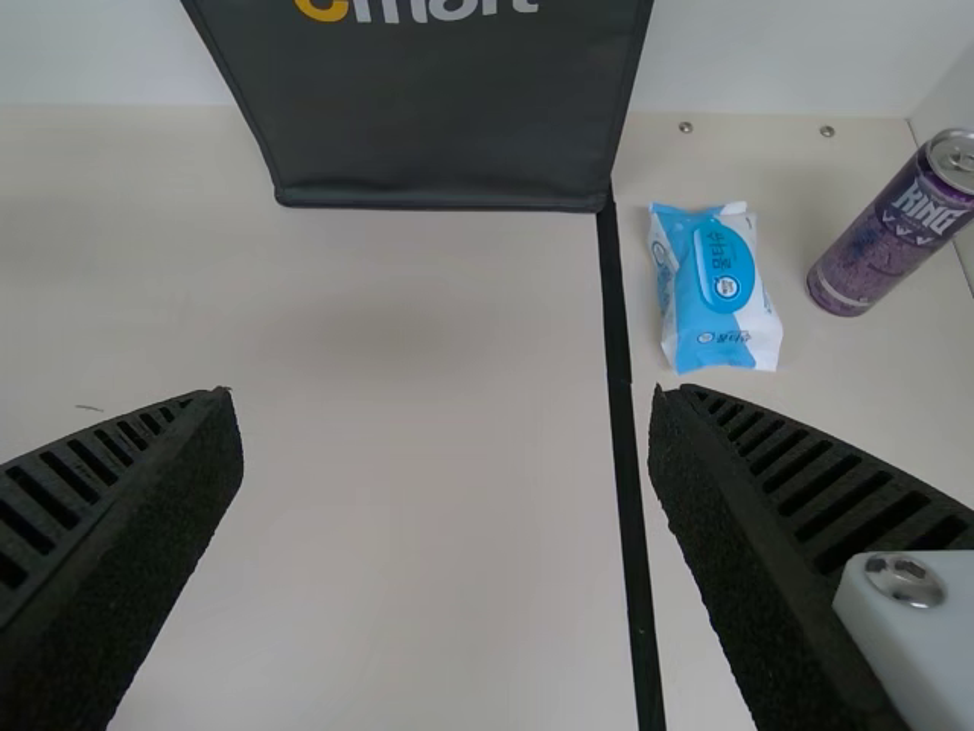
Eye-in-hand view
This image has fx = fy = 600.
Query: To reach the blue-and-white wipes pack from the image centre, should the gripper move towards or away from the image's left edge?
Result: away from
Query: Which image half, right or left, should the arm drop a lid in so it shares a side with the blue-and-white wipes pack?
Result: right
